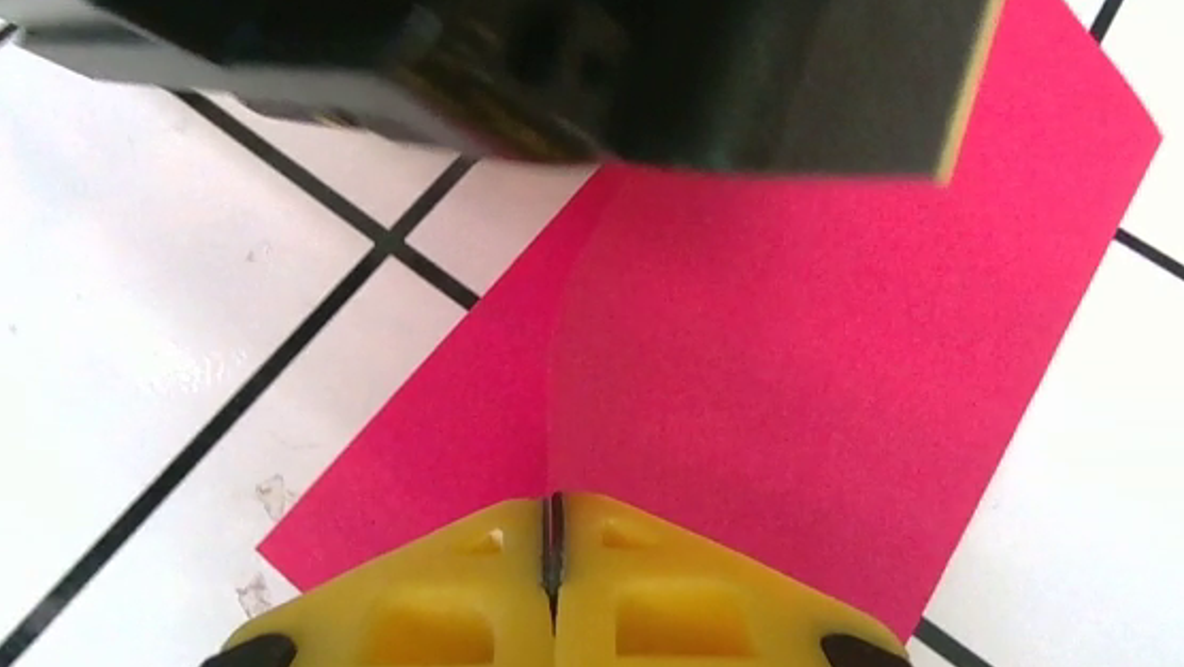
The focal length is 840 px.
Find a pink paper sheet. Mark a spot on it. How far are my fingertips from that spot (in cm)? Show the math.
Where the fingertips would meet: at (554, 547), depth ≈ 9.3 cm
Pink paper sheet: at (795, 367), depth ≈ 16.3 cm
Forward = object depth - fingertip depth = 16.3 - 9.3 = 7.0 cm
Right of the fingertips ≈ 4.8 cm
Down from the fingertips ≈ -0.9 cm
Distance = √(forward² + right² + down²) = √(7.0² + 4.8² + (-0.9)²) = 8.5 cm
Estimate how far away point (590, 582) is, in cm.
7.1
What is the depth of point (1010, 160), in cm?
18.7
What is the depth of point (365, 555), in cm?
14.3
